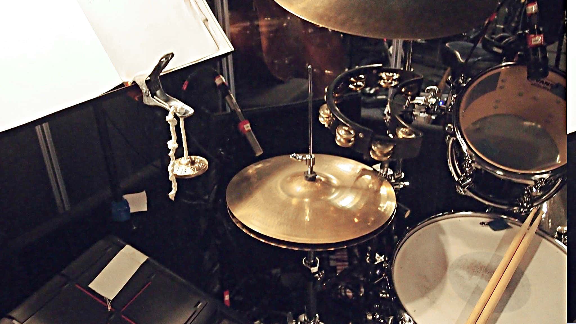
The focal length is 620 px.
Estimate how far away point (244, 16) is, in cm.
168.6
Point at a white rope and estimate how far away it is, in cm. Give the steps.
Pixel: (173, 151)
Edges: (173, 106), (173, 199)
Size in the image = 199 - 106 = 93 px
True size ≈ 16.8 cm
Distance = focal length × true size / size in the image = 620 × 16.8 / 93 = 112.0 cm
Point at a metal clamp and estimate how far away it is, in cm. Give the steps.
Pixel: (158, 92)
Edges: (149, 74), (182, 117)
Size in the image = √((182 - 149)² + (117 - 74)²) = 54 px
True size ≈ 9.3 cm
Distance = focal length × true size / size in the image = 620 × 9.3 / 54 = 106.8 cm
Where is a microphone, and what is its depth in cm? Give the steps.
Pixel: (241, 116)
Edges: (217, 75), (260, 154)
Size in the image = √((260 - 217)² + (154 - 75)²) = 90 px
True size ≈ 21.7 cm
Distance = focal length × true size / size in the image = 620 × 21.7 / 90 = 149.5 cm
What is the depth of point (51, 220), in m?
1.72
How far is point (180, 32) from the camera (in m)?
1.06
